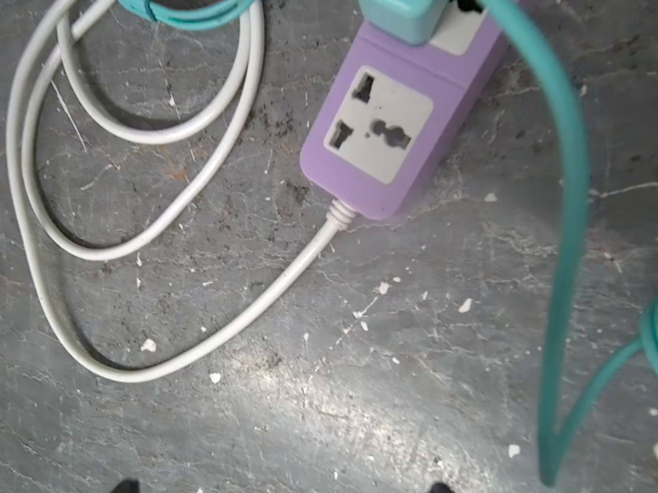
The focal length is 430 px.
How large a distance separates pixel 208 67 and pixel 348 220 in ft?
0.384

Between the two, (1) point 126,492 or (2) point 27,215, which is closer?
(1) point 126,492

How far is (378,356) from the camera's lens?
21.1 centimetres

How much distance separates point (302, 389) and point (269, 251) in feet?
0.234

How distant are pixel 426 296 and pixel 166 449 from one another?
0.188m

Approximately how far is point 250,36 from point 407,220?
118mm

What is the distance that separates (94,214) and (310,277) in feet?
0.519

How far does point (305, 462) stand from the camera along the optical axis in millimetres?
228

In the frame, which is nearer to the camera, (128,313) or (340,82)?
(340,82)

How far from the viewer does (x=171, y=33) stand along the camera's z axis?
0.240 metres

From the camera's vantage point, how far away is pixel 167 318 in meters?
0.253

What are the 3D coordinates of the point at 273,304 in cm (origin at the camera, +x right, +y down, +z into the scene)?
(-3.2, 3.0, 22.9)

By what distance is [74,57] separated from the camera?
0.266m

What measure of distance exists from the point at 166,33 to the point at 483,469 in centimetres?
27.0

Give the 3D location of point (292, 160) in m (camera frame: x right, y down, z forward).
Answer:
(-0.021, -0.042, 0.220)

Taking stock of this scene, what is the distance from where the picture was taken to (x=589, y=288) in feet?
0.593

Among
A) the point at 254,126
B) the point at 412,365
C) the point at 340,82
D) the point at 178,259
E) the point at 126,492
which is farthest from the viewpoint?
the point at 178,259

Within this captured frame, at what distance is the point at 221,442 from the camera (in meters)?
0.245

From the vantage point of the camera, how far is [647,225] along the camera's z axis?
174 millimetres

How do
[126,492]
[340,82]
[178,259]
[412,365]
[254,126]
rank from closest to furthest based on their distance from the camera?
[126,492] < [340,82] < [412,365] < [254,126] < [178,259]

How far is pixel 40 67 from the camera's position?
10.90 inches

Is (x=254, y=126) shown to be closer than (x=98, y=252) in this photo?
Yes

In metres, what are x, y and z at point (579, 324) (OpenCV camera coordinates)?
(0.099, 0.030, 0.183)
